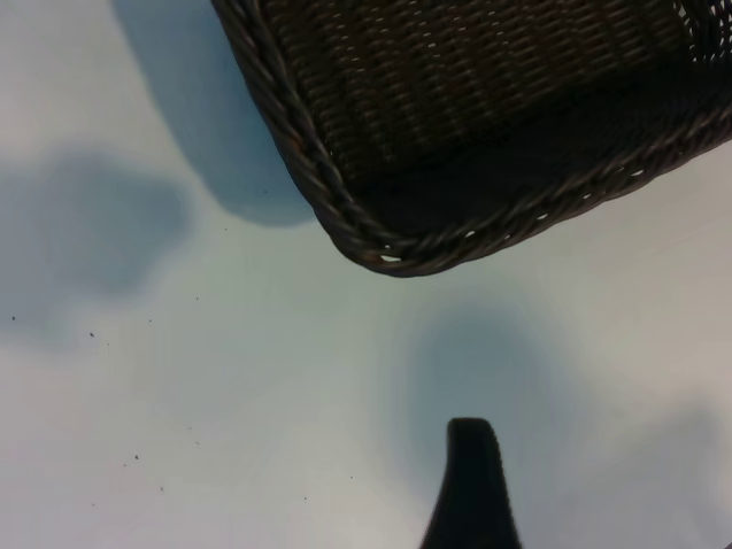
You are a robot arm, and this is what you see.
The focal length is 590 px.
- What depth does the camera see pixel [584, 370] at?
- approximately 13.9 inches
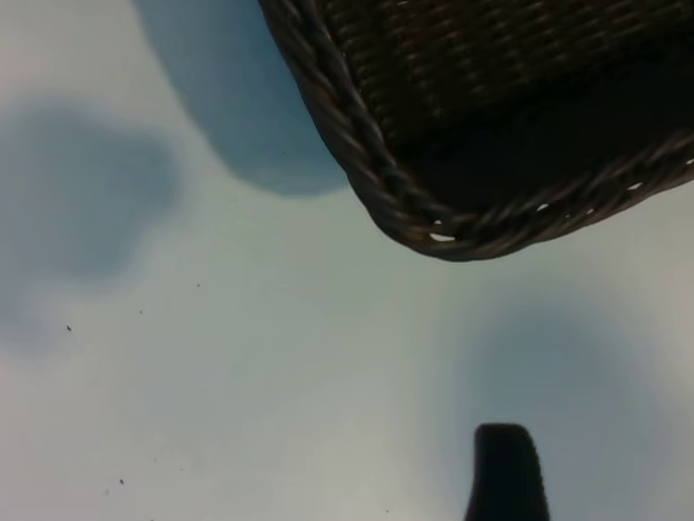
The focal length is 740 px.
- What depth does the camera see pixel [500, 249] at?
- approximately 9.1 inches
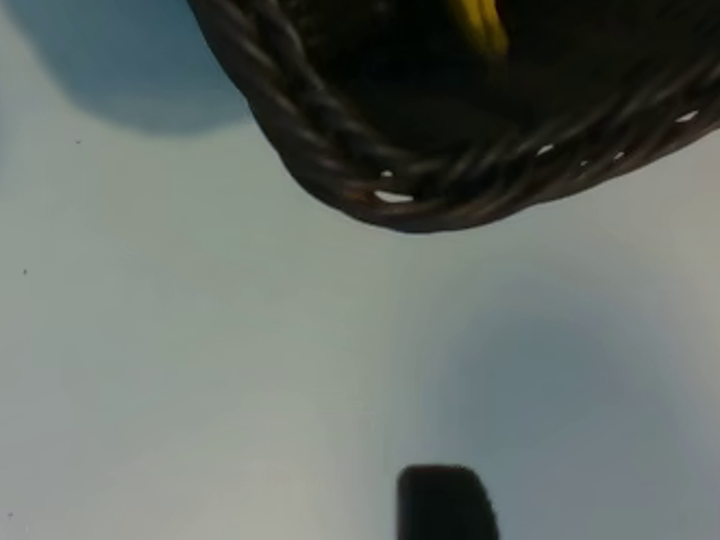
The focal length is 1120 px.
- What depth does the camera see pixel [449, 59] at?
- approximately 12.1 inches
